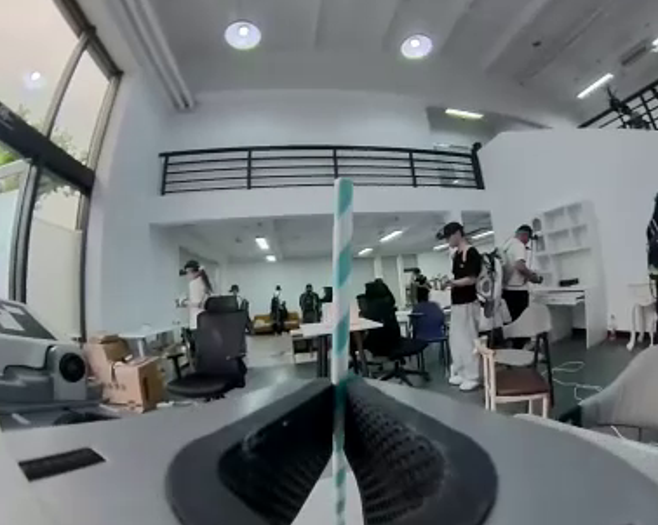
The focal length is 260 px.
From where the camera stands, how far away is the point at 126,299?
2.937m

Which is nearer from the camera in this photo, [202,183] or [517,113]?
[202,183]

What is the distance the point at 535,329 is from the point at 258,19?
5816mm

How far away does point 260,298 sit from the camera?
6428 mm

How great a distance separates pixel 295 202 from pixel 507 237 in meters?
3.612

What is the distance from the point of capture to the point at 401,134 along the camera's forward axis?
449.1 cm

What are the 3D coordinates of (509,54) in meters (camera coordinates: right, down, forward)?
(3.977, -4.596, 4.105)

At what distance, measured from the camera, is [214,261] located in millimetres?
6247

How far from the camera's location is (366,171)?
4.343m

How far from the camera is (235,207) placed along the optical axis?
3.830m

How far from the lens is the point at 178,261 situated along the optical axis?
4.554 m

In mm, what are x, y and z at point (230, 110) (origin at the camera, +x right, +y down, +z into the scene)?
(-1786, -2707, 4145)

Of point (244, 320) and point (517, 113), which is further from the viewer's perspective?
point (517, 113)

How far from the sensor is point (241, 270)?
6.413 metres

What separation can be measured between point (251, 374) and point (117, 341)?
1.733m

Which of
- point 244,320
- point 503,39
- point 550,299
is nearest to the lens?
point 244,320

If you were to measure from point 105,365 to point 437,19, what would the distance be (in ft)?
23.349
